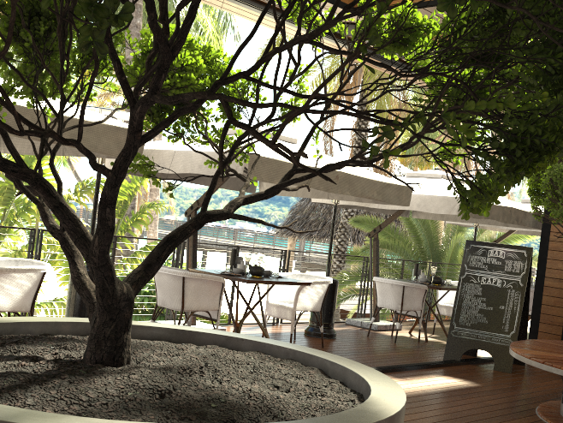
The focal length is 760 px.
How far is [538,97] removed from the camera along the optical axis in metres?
1.94

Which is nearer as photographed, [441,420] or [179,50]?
[179,50]

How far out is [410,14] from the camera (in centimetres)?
306

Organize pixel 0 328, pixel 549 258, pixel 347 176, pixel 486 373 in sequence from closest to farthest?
pixel 0 328 < pixel 347 176 < pixel 486 373 < pixel 549 258

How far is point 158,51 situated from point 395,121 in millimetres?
841

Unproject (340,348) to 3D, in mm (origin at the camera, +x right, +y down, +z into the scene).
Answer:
(666, 1550, 8554)

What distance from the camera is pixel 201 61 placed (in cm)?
342

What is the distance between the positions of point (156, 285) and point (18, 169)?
5077 mm

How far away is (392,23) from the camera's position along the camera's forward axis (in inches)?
120

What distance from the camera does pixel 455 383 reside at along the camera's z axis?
7.19 meters

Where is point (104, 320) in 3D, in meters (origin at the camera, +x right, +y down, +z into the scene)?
(-0.52, 0.32, 2.23)

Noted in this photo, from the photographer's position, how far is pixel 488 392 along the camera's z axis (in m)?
6.90

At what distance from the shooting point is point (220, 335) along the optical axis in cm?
304

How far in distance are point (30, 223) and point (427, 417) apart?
8.05 m

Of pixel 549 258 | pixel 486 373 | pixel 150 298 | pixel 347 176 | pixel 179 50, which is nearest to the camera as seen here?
pixel 179 50

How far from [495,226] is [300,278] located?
465 centimetres

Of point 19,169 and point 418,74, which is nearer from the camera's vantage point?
point 418,74

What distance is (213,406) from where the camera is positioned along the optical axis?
1.95m

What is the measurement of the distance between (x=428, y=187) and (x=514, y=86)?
7.25m

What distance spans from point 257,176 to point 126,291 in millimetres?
4152

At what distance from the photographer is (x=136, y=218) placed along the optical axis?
14108mm

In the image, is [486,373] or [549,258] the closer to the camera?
[486,373]

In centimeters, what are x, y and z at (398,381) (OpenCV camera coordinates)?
(108, 157, 695)
